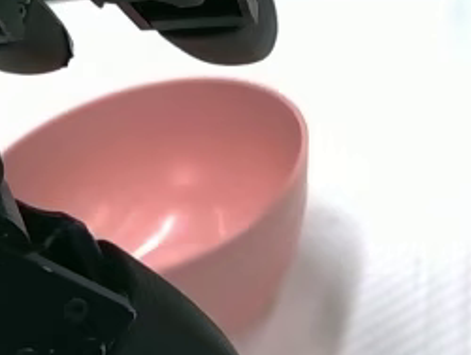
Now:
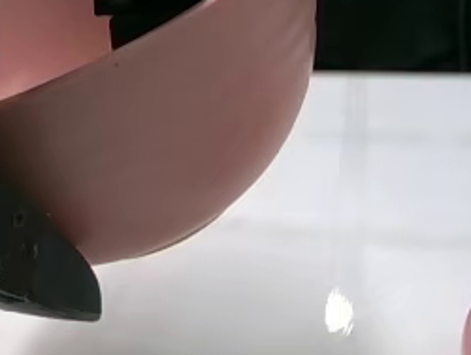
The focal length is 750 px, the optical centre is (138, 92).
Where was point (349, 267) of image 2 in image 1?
[454, 123]
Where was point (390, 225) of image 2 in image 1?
out of view
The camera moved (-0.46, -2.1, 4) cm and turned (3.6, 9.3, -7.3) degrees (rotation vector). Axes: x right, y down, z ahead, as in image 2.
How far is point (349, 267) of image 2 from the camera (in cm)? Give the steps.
Match in image 1: (454, 123)
Lens distortion: small
Without the rotation = (454, 123) rotated by (-3.6, -9.3, 7.3) degrees = (311, 198)
Disparity in y = 198 − 267 = -69 px
Pixels from centre = 198 − 92 = 106 px
Depth = (focal length × move down − pixels from centre × move ahead) / disparity = (750 × (-2.1) − 106 × 4) / (-69) = (-1575 − 424) / (-69) = -1999 / (-69) = 29.0 cm
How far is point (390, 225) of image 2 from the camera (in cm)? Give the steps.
Match in image 1: out of view, so can't triangulate
Estimated depth ≈ 31.4 cm
